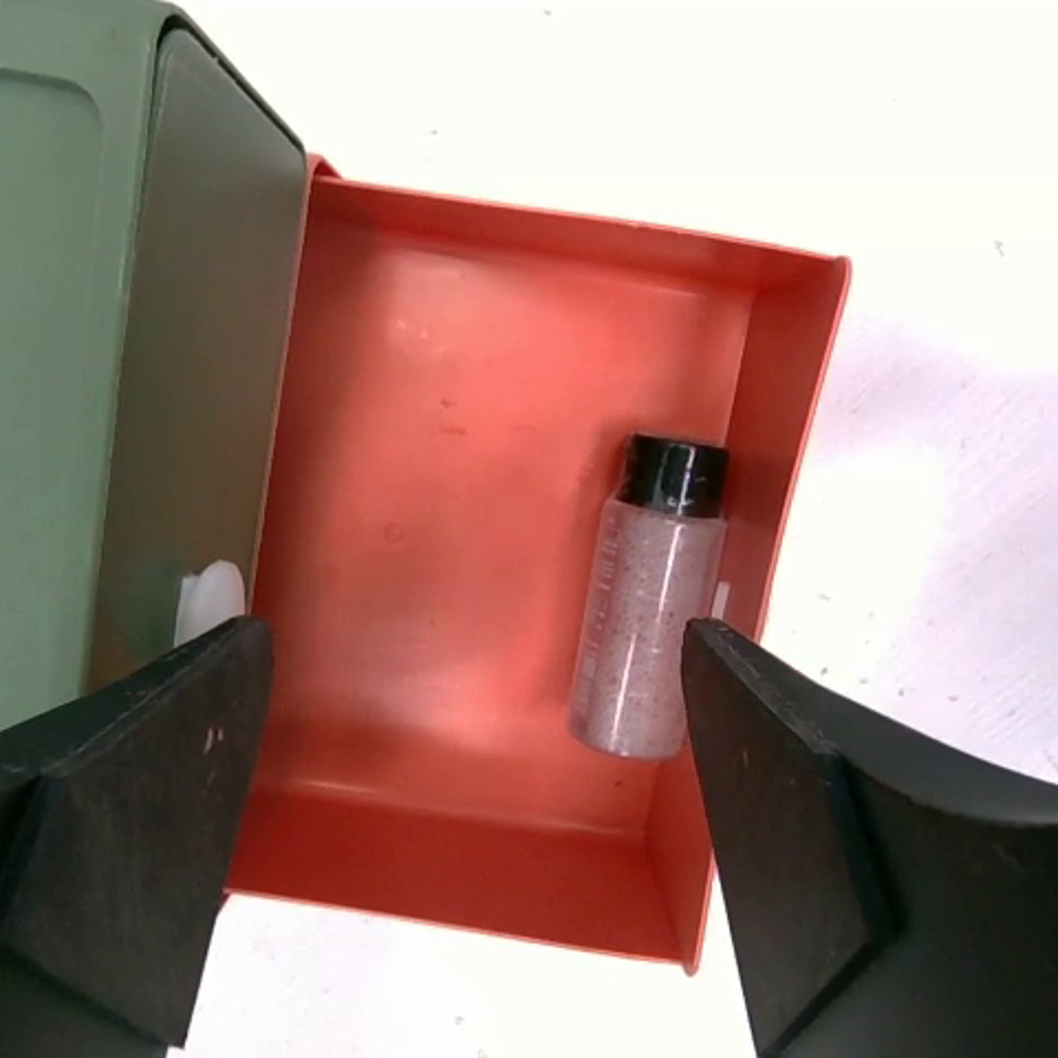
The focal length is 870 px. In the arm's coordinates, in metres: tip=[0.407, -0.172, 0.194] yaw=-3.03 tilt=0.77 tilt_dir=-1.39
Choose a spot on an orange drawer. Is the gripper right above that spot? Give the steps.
Orange drawer: at (437, 441)
Spot straight below the gripper: (513, 551)
Error right in the image ~ -0.022 m
Error up in the image ~ 0.033 m
Image right, in the arm's axes = (cos(yaw), sin(yaw)) = (cos(-3.03), sin(-3.03)) = (-0.994, -0.111)
Image up, in the arm's axes = (-sin(yaw), cos(yaw)) = (0.111, -0.994)
Move = error right * image right + error up * image up = -0.022 * (-0.994, -0.111) + 0.033 * (0.111, -0.994) = (0.026, -0.030) m
Goal = tip + move = (0.407, -0.172) + (0.026, -0.030) = (0.433, -0.202) m
Distance to move = sqrt(0.026**2 + (-0.030)**2) = 0.040 m
Lined up (within 0.02 m)? 0.040 >= 0.02, so no
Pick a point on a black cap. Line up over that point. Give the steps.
Black cap: at (675, 477)
Spot straight below the gripper: (513, 551)
Error right in the image ~ 0.046 m
Error up in the image ~ 0.023 m
Image right, in the arm's axes = (cos(yaw), sin(yaw)) = (cos(-3.03), sin(-3.03)) = (-0.994, -0.111)
Image up, in the arm's axes = (-sin(yaw), cos(yaw)) = (0.111, -0.994)
Move = error right * image right + error up * image up = 0.046 * (-0.994, -0.111) + 0.023 * (0.111, -0.994) = (-0.043, -0.028) m
Goal = tip + move = (0.407, -0.172) + (-0.043, -0.028) = (0.364, -0.200) m
Distance to move = sqrt((-0.043)**2 + (-0.028)**2) = 0.051 m
Lined up before moving (within 0.02 m)? 0.051 >= 0.02, so no
